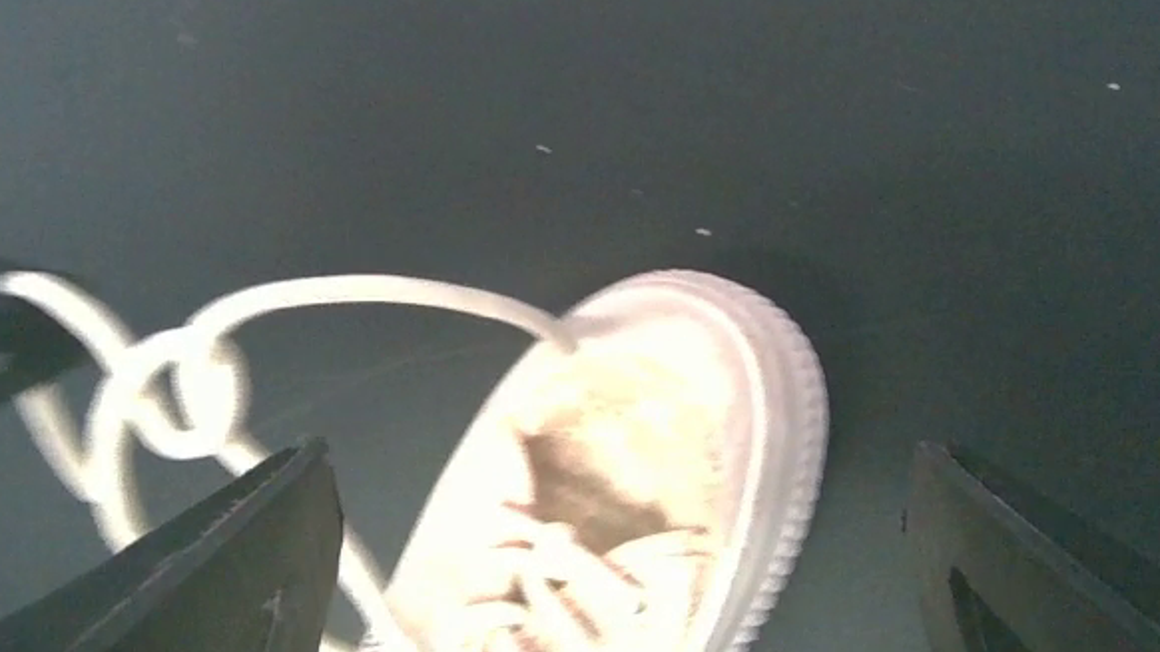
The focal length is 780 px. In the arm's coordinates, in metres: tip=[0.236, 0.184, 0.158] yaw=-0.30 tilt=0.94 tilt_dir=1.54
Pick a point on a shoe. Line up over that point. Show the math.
Shoe: pixel (604, 541)
Where the gripper would land: (783, 536)
Gap right in the picture ≈ -0.045 m
Gap up in the picture ≈ 0.000 m
Picture right, in the arm's axes = (cos(yaw), sin(yaw)) = (cos(-0.30), sin(-0.30)) = (0.955, -0.296)
Picture up, in the arm's axes = (-sin(yaw), cos(yaw)) = (0.296, 0.955)
Move = gap right × picture right + gap up × picture up = -0.045 × (0.955, -0.296) + 0.000 × (0.296, 0.955) = (-0.043, 0.013) m
Goal = tip + move = (0.236, 0.184) + (-0.043, 0.013) = (0.193, 0.197) m
Length of the move = √((-0.043)² + 0.013²) = 0.045 m
Lined up already (within 0.02 m)? 0.045 ≥ 0.02, so no
